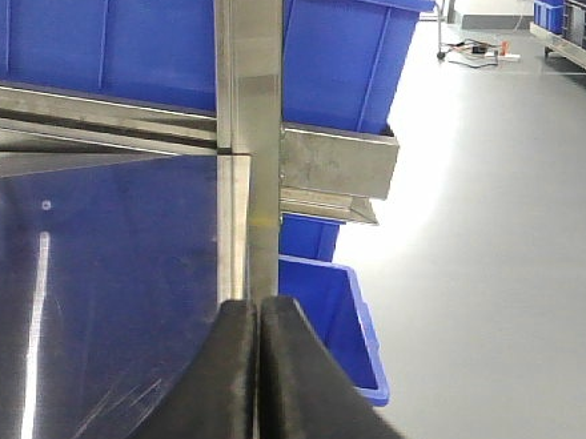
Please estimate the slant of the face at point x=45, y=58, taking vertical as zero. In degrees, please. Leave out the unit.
2
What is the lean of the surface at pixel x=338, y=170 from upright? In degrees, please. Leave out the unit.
2
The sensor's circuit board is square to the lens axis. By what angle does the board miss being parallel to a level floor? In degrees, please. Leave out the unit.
64
